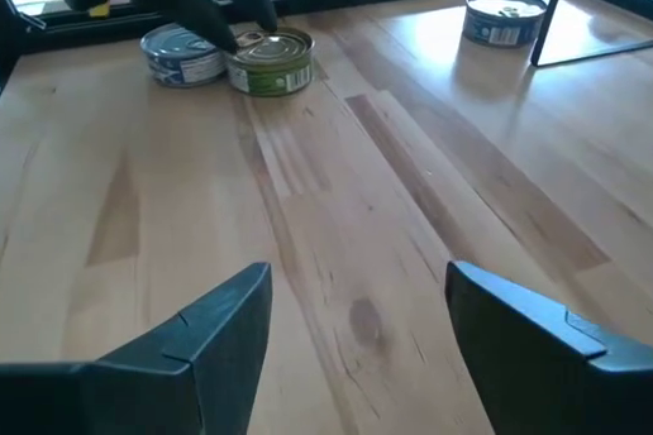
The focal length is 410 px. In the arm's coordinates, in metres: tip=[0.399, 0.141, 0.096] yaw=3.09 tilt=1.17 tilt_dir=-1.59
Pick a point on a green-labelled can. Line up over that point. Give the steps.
Green-labelled can: pixel (271, 62)
Spot straight below the gripper: (364, 421)
Offset right in the picture: about -0.065 m
Offset up in the picture: about 0.287 m
Picture right, in the arm's axes = (cos(yaw), sin(yaw)) = (cos(3.09), sin(3.09)) = (-0.999, 0.052)
Picture up, in the arm's axes = (-sin(yaw), cos(yaw)) = (-0.052, -0.999)
Move = offset right * picture right + offset up * picture up = -0.065 * (-0.999, 0.052) + 0.287 * (-0.052, -0.999) = (0.050, -0.290) m
Goal = tip + move = (0.399, 0.141) + (0.050, -0.290) = (0.449, -0.149) m
Length of the move = sqrt(0.050^2 + (-0.290)^2) = 0.294 m
Already lined up (within 0.02 m)? 0.294 >= 0.02, so no
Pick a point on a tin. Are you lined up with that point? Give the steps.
Tin: pixel (186, 61)
Spot straight below the gripper: (364, 421)
Offset right in the picture: about -0.148 m
Offset up in the picture: about 0.305 m
Picture right, in the arm's axes = (cos(yaw), sin(yaw)) = (cos(3.09), sin(3.09)) = (-0.999, 0.052)
Picture up, in the arm's axes = (-sin(yaw), cos(yaw)) = (-0.052, -0.999)
Move = offset right * picture right + offset up * picture up = -0.148 * (-0.999, 0.052) + 0.305 * (-0.052, -0.999) = (0.132, -0.312) m
Goal = tip + move = (0.399, 0.141) + (0.132, -0.312) = (0.531, -0.171) m
Length of the move = sqrt(0.132^2 + (-0.312)^2) = 0.339 m
Lined up (within 0.02 m)? 0.339 >= 0.02, so no
